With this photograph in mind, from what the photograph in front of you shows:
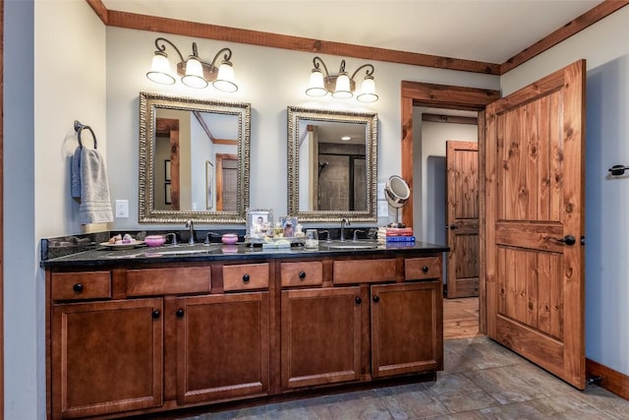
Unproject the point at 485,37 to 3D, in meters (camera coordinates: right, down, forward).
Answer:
(1.31, -1.32, 2.35)

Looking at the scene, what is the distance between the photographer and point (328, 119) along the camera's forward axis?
2402 millimetres

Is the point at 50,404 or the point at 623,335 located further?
the point at 623,335

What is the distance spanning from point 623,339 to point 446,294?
206cm

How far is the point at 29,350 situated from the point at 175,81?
5.69ft

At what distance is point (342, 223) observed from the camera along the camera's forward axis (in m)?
2.32

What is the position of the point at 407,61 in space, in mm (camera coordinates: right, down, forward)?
(777, -1242, 2549)

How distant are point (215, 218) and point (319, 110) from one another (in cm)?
114

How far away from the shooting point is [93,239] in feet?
6.15

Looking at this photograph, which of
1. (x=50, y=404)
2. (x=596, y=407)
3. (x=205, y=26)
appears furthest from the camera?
(x=205, y=26)

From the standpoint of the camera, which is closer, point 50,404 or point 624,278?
point 50,404

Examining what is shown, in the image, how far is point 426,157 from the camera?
3.96 meters

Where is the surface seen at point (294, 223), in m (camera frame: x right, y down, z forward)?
(-0.14, 0.10, 2.15)

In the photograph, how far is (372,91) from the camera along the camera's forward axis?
236 centimetres

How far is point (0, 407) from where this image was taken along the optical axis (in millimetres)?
1411

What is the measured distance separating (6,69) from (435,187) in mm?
3972

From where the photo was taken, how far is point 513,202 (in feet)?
7.89

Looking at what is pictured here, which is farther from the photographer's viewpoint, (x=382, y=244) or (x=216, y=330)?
(x=382, y=244)

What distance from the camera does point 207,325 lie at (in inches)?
63.7

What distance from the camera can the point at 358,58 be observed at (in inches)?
97.1

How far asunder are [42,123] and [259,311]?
1413mm

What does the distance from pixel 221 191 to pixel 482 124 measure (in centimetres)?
239

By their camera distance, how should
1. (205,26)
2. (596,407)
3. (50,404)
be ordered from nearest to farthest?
(50,404) → (596,407) → (205,26)
